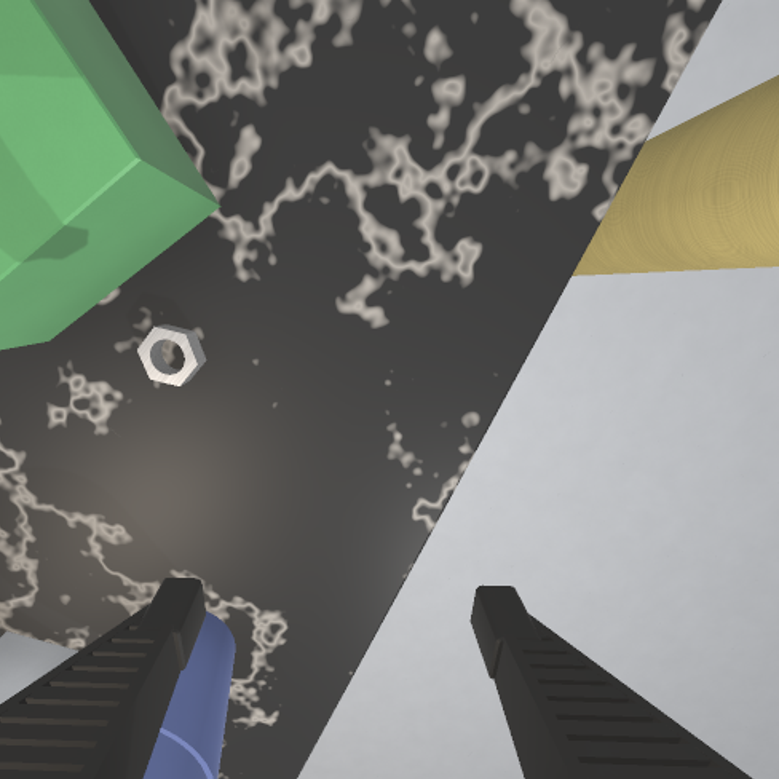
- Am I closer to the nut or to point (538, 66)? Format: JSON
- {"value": "nut"}
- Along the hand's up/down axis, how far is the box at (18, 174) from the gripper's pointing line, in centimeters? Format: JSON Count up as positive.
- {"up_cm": 10.1}
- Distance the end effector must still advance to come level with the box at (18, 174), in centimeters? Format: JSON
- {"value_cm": 6.0}
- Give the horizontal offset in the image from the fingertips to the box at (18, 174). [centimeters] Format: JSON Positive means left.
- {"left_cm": 9.4}
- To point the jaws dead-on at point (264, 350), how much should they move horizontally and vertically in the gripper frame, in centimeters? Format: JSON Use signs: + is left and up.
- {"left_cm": 3.9, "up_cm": 3.6}
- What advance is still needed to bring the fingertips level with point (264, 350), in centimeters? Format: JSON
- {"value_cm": 13.5}
